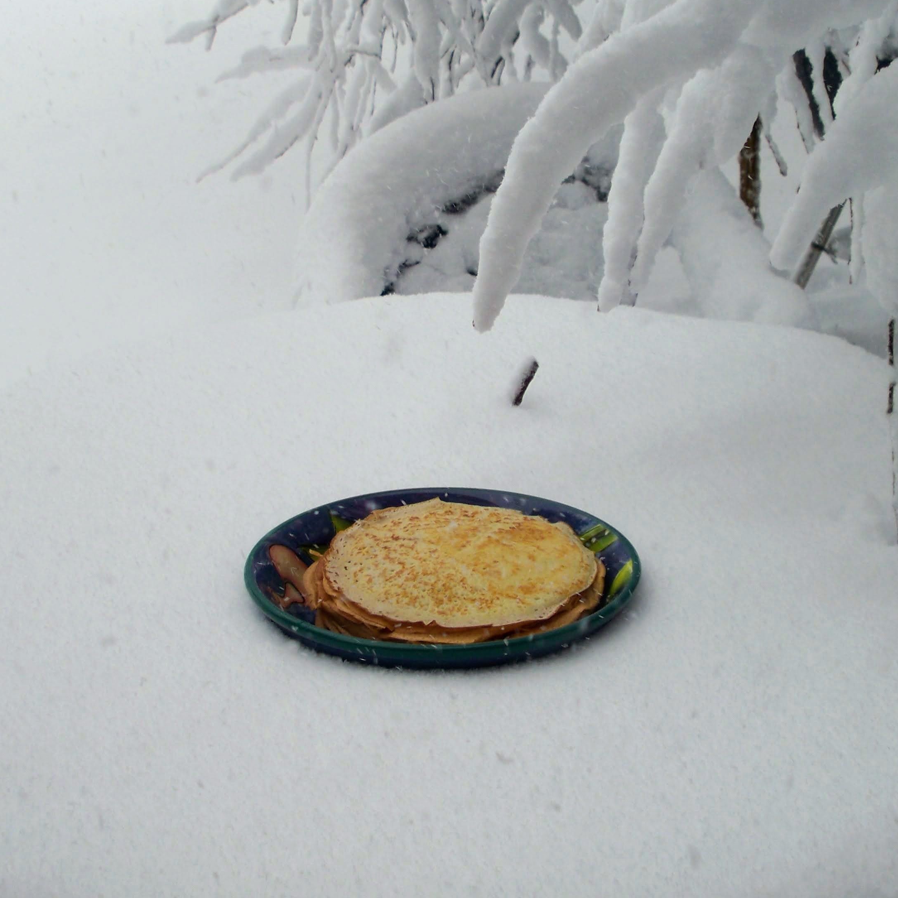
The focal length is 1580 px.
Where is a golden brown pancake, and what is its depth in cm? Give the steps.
Position in the image: (452, 574)
Endpoints: (306, 578), (604, 571)
Apparent size = sqrt((604 - 306)^2 + (578 - 571)^2) = 298 px
True size ≈ 20.1 cm
Distance = focal length * true size / apparent size = 1580 * 20.1 / 298 = 106.6 cm
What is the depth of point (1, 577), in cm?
111.8
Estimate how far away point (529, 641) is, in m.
0.990
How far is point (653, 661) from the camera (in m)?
0.996
